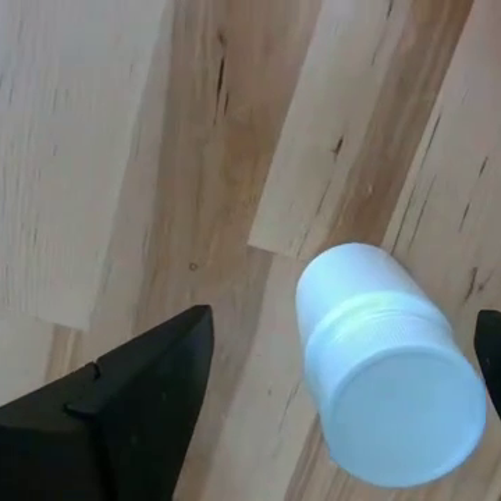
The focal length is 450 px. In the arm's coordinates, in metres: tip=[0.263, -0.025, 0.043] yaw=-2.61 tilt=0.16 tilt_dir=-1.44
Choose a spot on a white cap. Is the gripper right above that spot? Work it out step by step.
White cap: pixel (395, 384)
Going straight down, the gripper lands at: (352, 332)
Gap right in the picture ≈ 0.006 m
Gap up in the picture ≈ -0.004 m
Picture right, in the arm's axes = (cos(yaw), sin(yaw)) = (cos(-2.61), sin(-2.61)) = (-0.862, -0.507)
Picture up, in the arm's axes = (-sin(yaw), cos(yaw)) = (0.507, -0.862)
Move = gap right * picture right + gap up * picture up = 0.006 * (-0.862, -0.507) + (-0.004) * (0.507, -0.862) = (-0.007, 0.000) m
Goal = tip + move = (0.263, -0.025) + (-0.007, 0.000) = (0.256, -0.025) m
Length of the move = sqrt((-0.007)^2 + 0.000^2) = 0.007 m
Lined up (within 0.02 m)? 0.007 < 0.02, so yes
